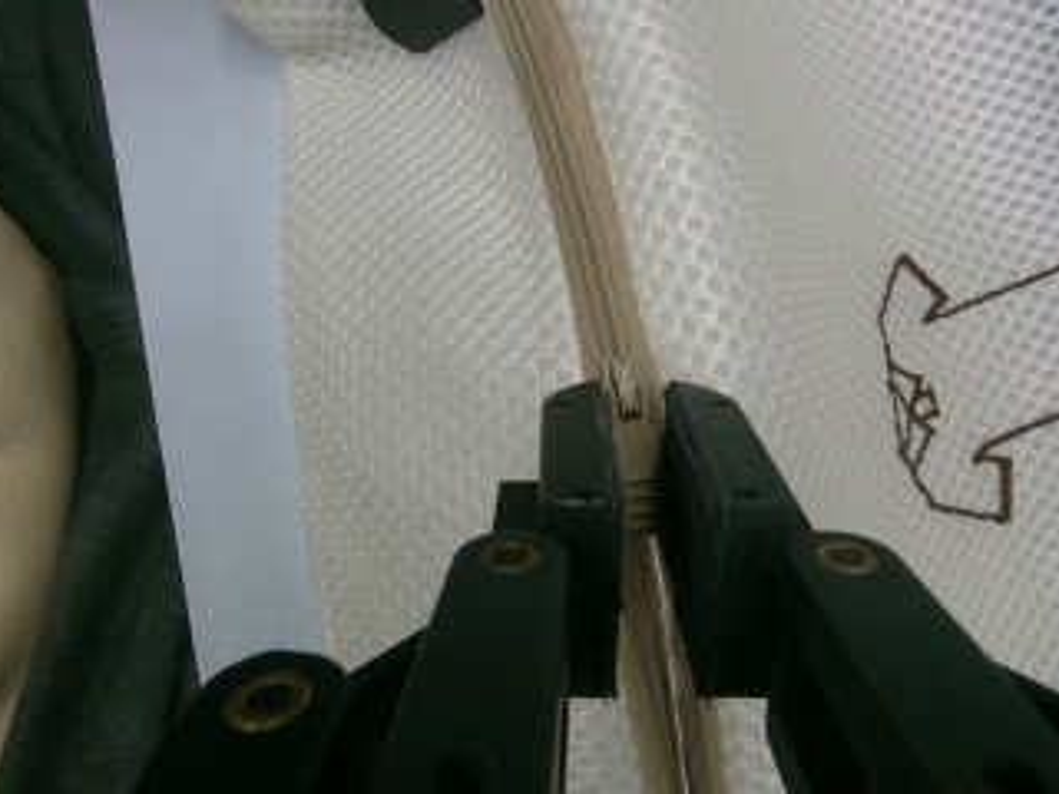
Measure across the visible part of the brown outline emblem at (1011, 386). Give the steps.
Physical size ≈ 5.5 cm
Endpoints: (1009, 521), (1014, 283)
Size in pixels = sqrt((1014 - 1009)^2 + (521 - 283)^2) = 238 px
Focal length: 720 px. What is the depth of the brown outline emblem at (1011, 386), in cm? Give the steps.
Distance from the camera = focal length * physical size / size in pixels = 720 * 5.5 / 238 = 16.6 cm
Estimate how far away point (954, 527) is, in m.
0.159
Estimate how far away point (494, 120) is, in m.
0.162
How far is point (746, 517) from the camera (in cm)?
7.3
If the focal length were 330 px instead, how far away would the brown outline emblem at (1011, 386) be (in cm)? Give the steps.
Distance from the camera = focal length * physical size / size in pixels = 330 * 5.5 / 238 = 7.6 cm
